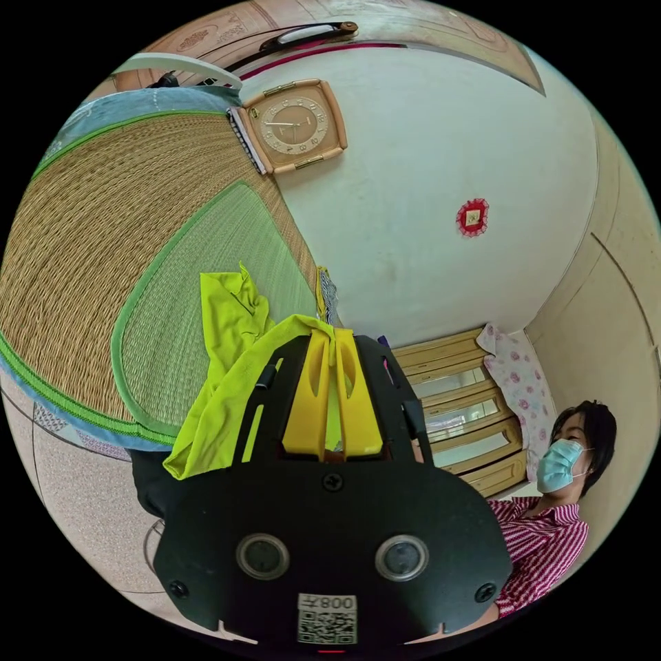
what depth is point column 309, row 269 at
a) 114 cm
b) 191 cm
a
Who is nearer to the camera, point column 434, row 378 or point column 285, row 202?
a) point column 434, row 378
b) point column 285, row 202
b
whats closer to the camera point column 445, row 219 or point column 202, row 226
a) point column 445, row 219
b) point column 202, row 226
b
